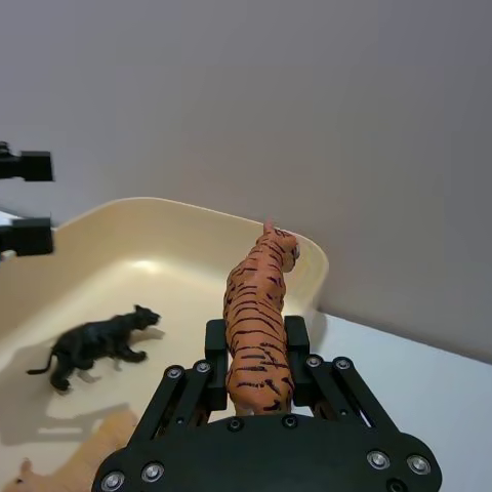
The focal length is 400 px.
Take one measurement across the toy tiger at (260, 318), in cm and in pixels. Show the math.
Actual span ~ 2.3 cm
Opposite edges: (224, 317), (282, 319)
Span in the image = sqrt((282 - 224)**2 + (319 - 317)**2) = 58 px
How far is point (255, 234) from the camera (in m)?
0.397
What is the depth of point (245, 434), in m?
0.109
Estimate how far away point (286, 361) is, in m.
0.150
